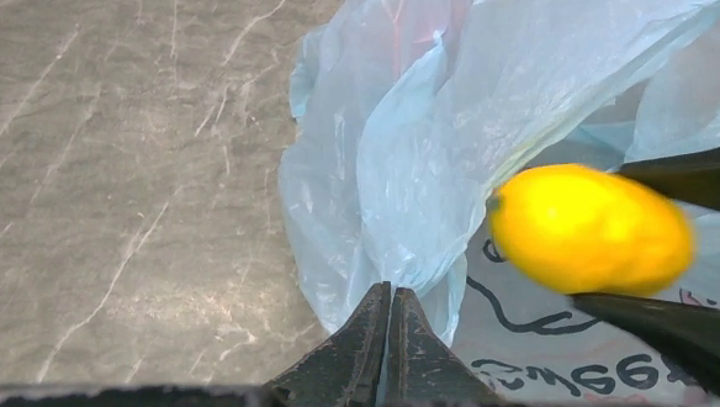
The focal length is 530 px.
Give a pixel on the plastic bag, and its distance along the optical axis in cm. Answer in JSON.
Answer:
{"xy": [538, 47], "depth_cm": 23.1}

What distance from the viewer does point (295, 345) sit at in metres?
0.344

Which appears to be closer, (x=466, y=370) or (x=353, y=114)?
(x=466, y=370)

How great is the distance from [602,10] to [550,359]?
0.212 metres

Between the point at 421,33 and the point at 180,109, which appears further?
the point at 180,109

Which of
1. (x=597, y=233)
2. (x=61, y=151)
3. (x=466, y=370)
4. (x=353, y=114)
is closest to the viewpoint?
(x=466, y=370)

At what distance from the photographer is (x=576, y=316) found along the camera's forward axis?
1.086ft

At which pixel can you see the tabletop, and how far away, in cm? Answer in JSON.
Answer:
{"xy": [81, 121], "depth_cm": 36.2}

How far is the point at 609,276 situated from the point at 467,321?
0.145 meters

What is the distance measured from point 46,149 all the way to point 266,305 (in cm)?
16.7

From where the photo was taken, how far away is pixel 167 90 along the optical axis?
0.376 m

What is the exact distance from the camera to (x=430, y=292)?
0.189m

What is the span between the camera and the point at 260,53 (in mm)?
394

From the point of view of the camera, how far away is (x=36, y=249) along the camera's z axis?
1.110 feet

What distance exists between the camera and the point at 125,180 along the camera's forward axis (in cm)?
35.7

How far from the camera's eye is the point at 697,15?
0.739 ft

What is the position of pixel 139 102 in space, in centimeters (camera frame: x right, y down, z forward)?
(-14.3, -6.6, 37.2)

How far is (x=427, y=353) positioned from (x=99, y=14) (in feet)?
1.239

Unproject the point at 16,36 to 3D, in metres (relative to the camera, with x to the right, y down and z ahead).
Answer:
(-0.219, -0.106, 0.371)
